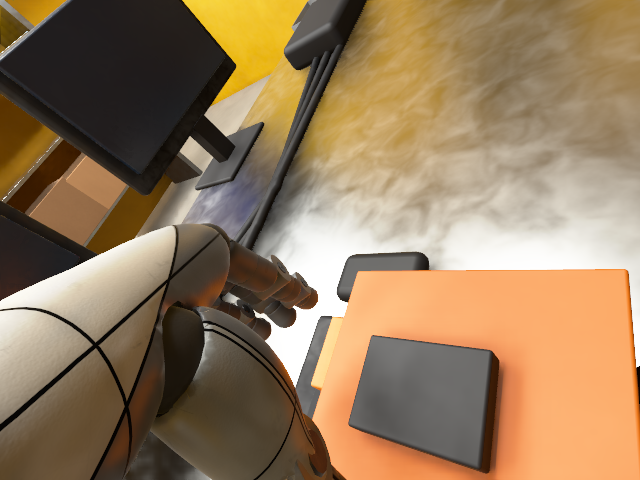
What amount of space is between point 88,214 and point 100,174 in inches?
13.03

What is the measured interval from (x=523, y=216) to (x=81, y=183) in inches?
121.69

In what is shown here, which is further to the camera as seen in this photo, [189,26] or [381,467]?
[189,26]

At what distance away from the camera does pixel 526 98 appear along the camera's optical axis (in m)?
0.504

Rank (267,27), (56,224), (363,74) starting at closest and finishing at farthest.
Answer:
(363,74), (56,224), (267,27)

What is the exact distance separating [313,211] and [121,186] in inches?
110.35

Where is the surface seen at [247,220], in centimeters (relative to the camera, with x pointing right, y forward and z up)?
(-14.8, 73.5, 4.0)

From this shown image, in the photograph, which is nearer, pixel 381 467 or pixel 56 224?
pixel 381 467

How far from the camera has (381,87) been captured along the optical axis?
0.764 metres

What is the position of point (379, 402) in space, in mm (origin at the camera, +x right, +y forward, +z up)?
(36, 220, -100)

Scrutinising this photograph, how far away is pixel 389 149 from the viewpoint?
0.624m

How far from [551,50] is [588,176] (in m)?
0.258

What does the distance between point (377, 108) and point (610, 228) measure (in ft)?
1.590

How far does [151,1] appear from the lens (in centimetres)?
86.5

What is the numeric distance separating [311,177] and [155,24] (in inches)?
22.34

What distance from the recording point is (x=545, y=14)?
1.913 ft

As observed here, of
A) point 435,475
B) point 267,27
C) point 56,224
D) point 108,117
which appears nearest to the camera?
point 435,475

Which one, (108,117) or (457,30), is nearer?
(457,30)

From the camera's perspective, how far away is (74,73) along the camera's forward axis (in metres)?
0.731

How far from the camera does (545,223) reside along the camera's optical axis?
387 mm

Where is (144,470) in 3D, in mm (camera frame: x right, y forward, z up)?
(-260, 532, -341)

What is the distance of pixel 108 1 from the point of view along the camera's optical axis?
0.790 metres

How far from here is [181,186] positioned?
3.661m
